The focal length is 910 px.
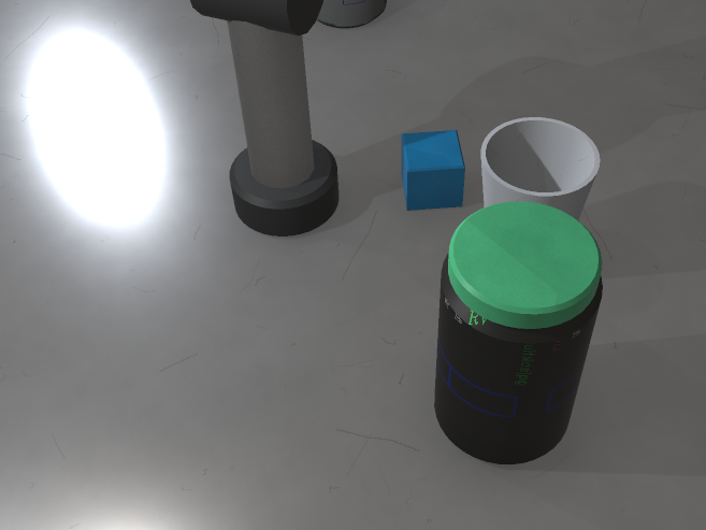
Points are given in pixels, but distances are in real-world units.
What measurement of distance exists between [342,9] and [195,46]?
133 millimetres

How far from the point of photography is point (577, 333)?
436mm

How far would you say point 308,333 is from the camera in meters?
0.59

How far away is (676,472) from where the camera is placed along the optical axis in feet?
1.69

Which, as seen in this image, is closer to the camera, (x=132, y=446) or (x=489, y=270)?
(x=489, y=270)

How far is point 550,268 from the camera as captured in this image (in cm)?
43.3

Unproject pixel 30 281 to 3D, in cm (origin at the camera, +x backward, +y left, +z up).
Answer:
(-62.8, 21.9, -1.1)

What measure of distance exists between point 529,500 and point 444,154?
0.25m

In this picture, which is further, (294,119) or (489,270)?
(294,119)

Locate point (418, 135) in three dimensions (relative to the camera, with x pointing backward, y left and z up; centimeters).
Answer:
(-65.2, -4.7, 9.2)

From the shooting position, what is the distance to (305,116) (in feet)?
1.97

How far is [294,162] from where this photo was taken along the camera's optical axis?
0.61 metres

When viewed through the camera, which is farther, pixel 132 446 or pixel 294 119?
pixel 294 119

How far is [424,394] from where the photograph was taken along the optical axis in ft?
1.82

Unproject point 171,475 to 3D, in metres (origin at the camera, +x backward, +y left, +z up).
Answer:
(-0.525, 0.104, -0.120)

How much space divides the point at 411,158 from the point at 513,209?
18.7 centimetres

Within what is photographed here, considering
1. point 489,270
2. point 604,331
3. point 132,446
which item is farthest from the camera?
point 604,331

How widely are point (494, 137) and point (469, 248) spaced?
15.2 cm

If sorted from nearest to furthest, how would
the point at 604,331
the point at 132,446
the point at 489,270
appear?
the point at 489,270 < the point at 132,446 < the point at 604,331

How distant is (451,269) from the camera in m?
0.44

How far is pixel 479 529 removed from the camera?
496mm

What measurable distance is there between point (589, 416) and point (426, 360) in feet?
0.34

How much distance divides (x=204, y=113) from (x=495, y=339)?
39.4 centimetres
